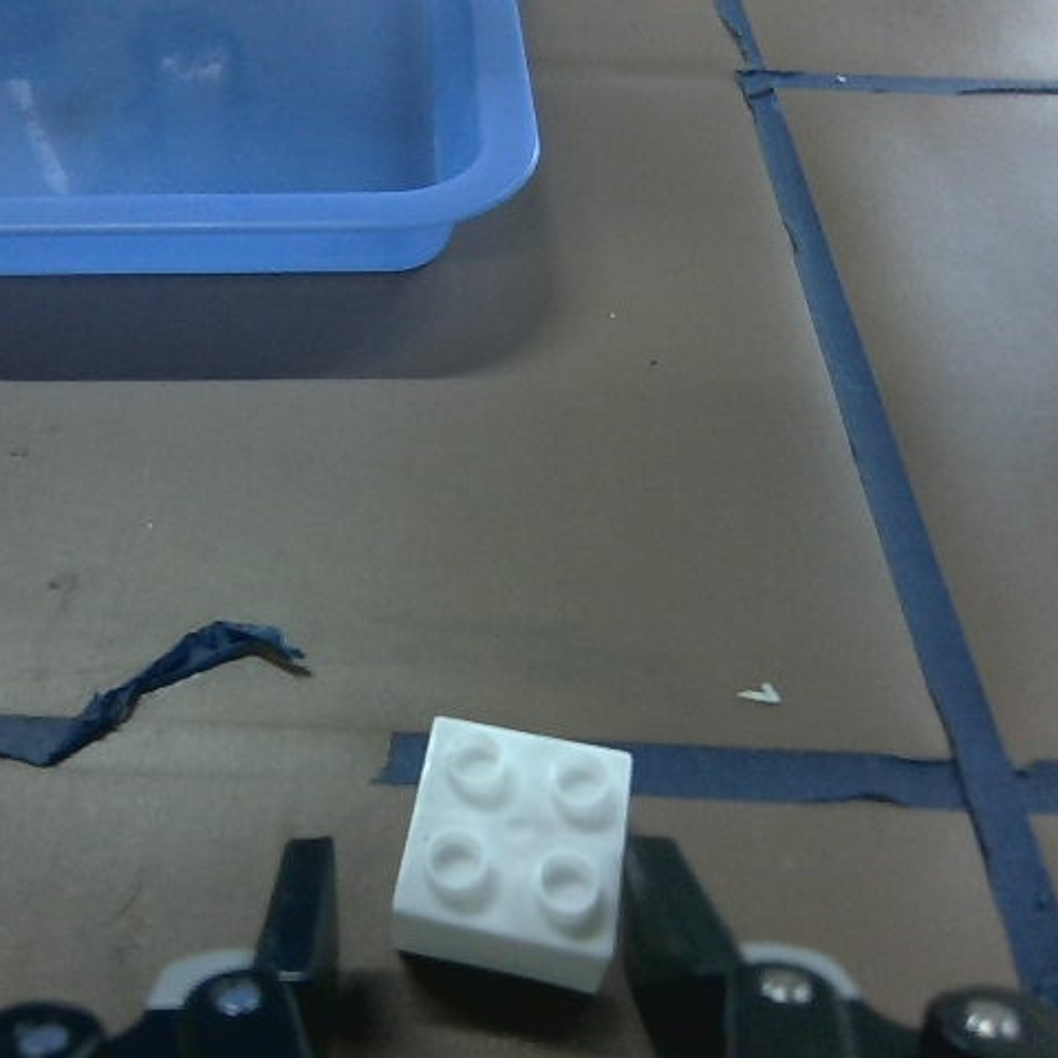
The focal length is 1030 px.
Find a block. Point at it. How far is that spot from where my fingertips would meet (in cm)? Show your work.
Where the fingertips would meet: at (478, 898), depth ≈ 16.0 cm
Block: at (514, 849), depth ≈ 14.8 cm
Ahead = object depth - fingertip depth = 14.8 - 16.0 = -1.2 cm
Right of the fingertips ≈ 0.4 cm
Down from the fingertips ≈ -1.1 cm
Straight-line distance = √(ahead² + right² + down²) = √((-1.2)² + 0.4² + (-1.1)²) = 1.7 cm
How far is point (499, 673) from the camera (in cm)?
19.4
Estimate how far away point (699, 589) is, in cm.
20.5
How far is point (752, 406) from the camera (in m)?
0.238
